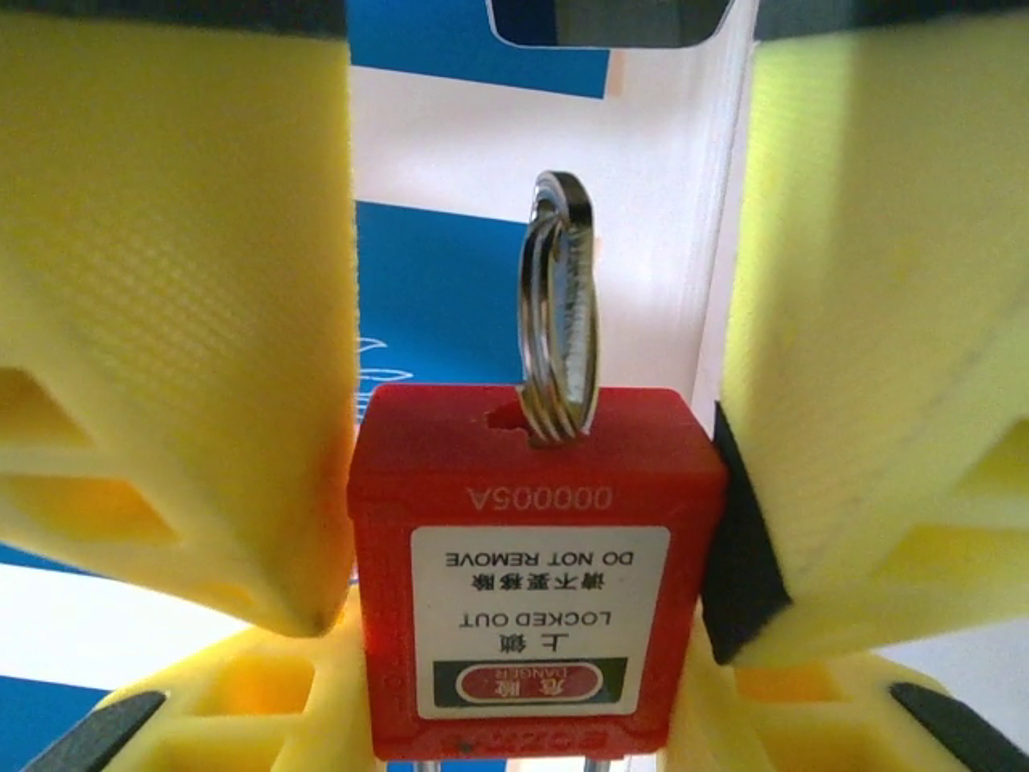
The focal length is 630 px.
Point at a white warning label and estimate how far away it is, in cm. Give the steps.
Pixel: (534, 618)
Edges: (416, 623), (652, 621)
Apparent span = √((652 - 416)² + (623 - 621)²) = 236 px
Real span ≈ 2.6 cm
Distance = focal length · real span / apparent span = 630 · 2.6 / 236 = 6.9 cm
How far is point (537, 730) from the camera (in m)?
0.08
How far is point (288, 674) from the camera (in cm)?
7.2
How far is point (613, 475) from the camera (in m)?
0.06
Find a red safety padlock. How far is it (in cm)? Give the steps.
Pixel: (531, 554)
Edges: (351, 511), (722, 508)
Apparent span = √((722 - 351)² + (511 - 508)²) = 371 px
Real span ≈ 3.7 cm
Distance = focal length · real span / apparent span = 630 · 3.7 / 371 = 6.3 cm
